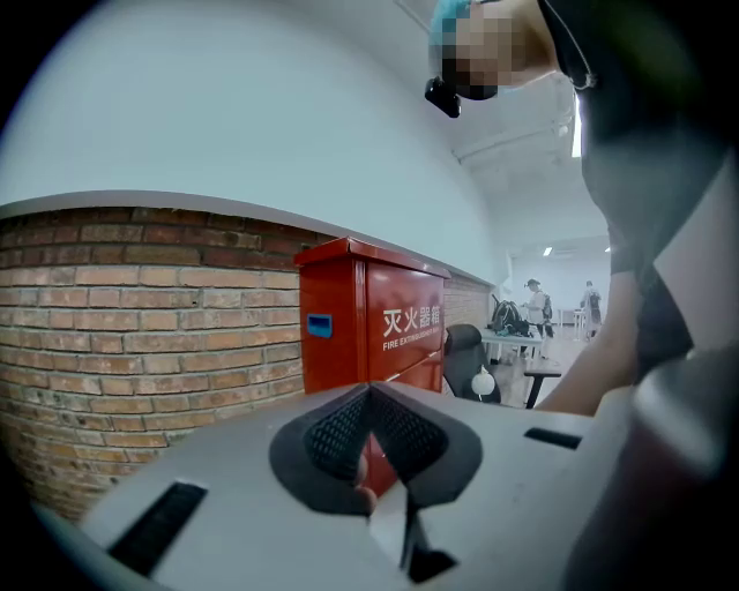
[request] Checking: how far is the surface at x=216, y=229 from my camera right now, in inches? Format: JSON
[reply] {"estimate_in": 15.4}
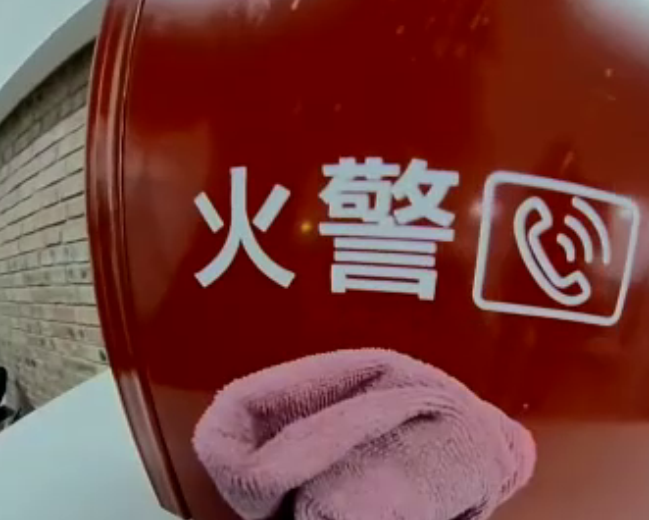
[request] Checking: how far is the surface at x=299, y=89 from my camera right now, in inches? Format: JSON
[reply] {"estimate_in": 3.4}
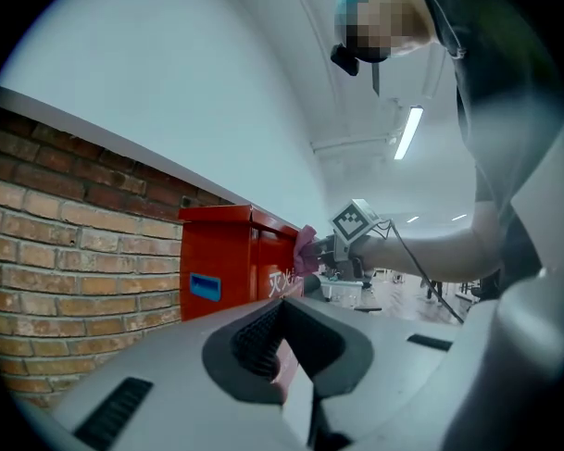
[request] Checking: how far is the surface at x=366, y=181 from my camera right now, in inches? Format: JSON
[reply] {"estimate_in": 118.6}
